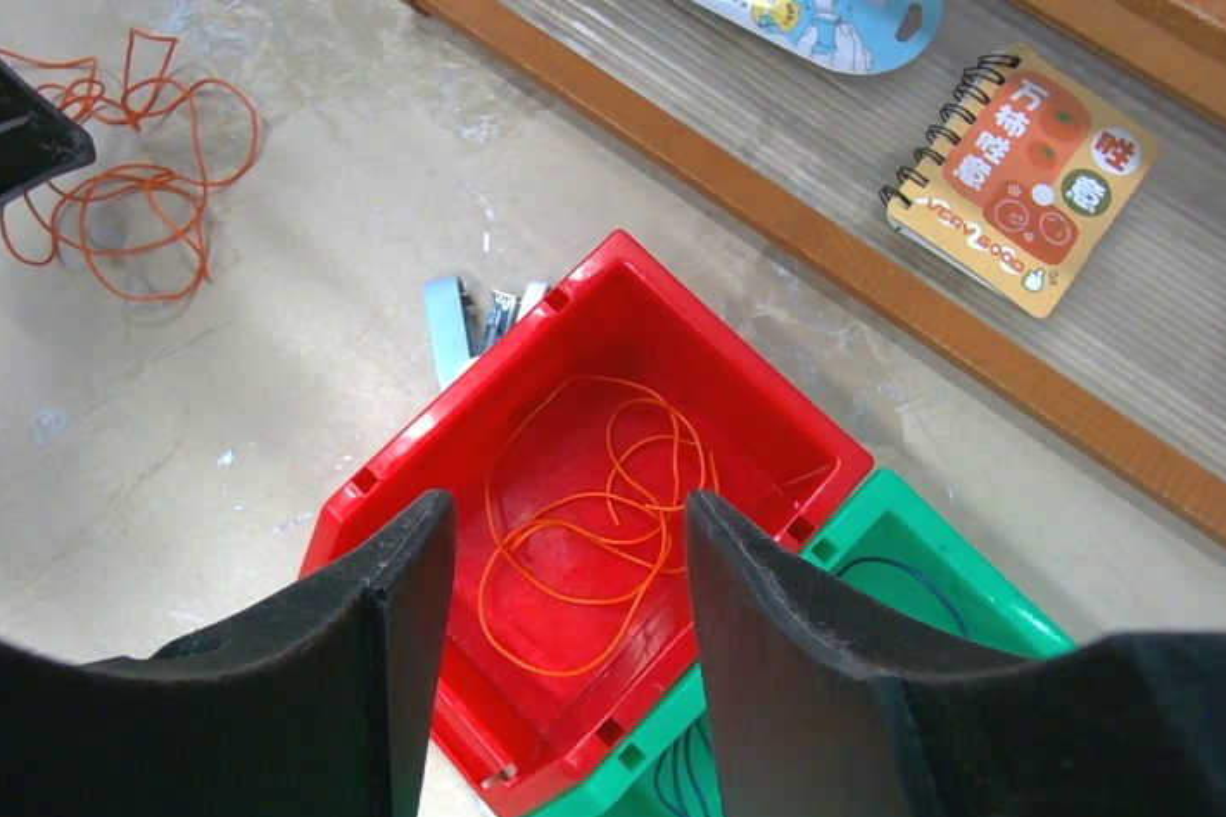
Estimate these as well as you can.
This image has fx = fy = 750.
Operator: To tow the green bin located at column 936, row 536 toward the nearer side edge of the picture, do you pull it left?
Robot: no
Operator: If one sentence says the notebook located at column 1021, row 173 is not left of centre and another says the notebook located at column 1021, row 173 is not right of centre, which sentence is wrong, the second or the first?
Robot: the second
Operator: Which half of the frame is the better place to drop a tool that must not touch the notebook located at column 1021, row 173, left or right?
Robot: left
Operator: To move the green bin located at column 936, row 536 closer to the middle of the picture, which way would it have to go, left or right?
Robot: left
